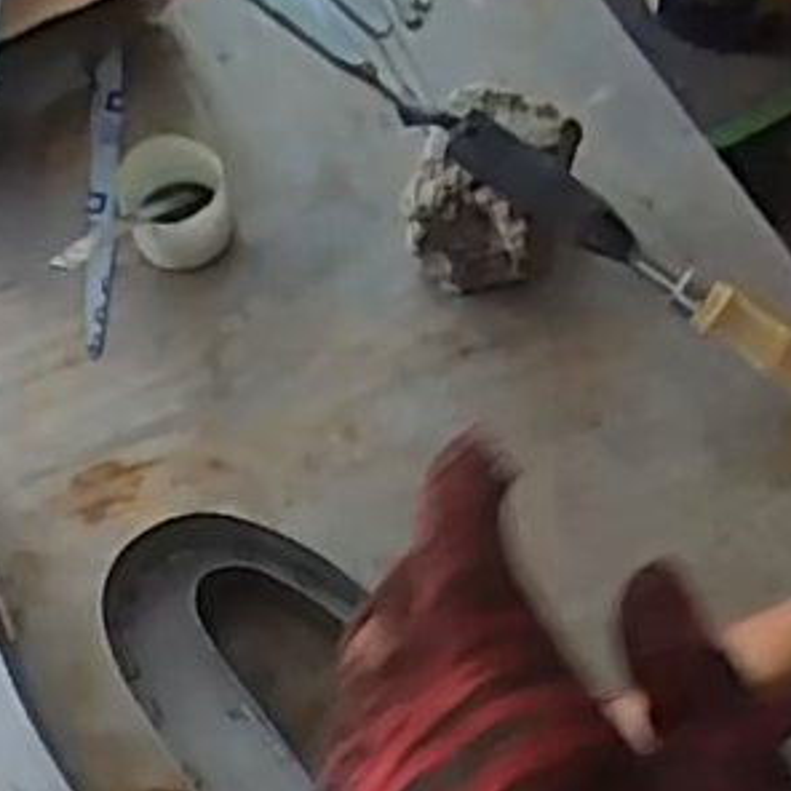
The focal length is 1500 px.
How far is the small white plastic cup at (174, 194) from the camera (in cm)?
95.5
